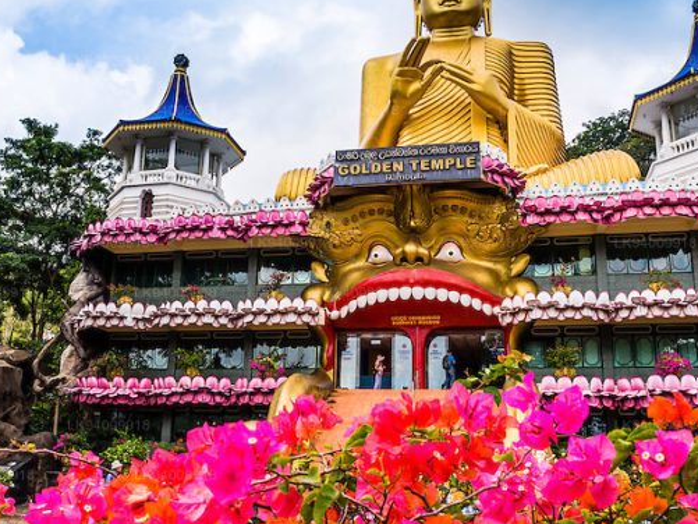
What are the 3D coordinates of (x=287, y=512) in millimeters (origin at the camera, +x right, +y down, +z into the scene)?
(-165, 668, 1965)

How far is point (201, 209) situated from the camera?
20403mm

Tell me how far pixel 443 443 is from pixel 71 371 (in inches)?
720

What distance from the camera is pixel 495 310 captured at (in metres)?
14.6

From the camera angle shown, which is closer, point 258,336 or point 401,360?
point 258,336

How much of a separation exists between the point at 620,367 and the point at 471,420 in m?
14.9

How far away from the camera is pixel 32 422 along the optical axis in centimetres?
2027

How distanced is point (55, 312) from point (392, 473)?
2734cm

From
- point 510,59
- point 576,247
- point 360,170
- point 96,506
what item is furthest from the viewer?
point 510,59

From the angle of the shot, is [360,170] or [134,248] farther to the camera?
[134,248]

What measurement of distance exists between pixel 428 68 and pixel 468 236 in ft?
17.0

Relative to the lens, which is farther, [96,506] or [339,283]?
[339,283]

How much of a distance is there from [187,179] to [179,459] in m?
19.9

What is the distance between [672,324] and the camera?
641 inches

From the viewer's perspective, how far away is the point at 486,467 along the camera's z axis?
235cm

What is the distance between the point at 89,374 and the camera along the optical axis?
1774 cm

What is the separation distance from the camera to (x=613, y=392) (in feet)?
49.0

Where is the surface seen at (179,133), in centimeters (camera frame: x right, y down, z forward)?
(-502, -380, 2146)

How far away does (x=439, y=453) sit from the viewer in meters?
2.28

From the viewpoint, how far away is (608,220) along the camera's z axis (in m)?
15.9

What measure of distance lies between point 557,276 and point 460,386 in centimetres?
1470

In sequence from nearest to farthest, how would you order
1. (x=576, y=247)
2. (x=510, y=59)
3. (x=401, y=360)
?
(x=576, y=247) < (x=510, y=59) < (x=401, y=360)

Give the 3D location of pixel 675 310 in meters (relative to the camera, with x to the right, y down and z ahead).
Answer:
(6.45, 0.96, 15.17)
